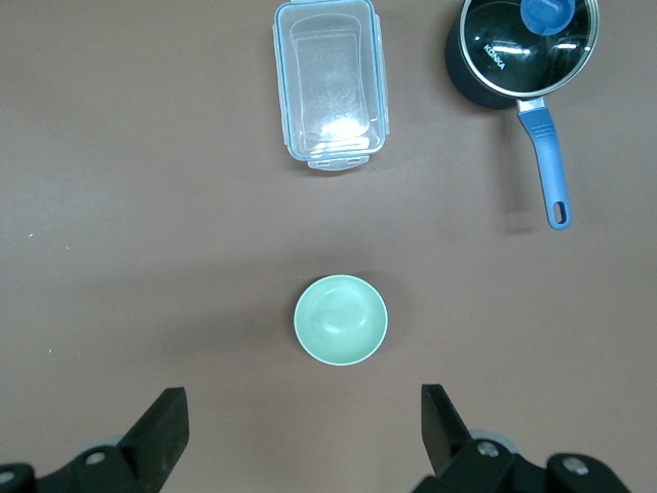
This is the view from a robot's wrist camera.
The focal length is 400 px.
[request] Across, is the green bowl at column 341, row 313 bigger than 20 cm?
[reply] no
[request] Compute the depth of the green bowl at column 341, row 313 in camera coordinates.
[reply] 61.6 cm
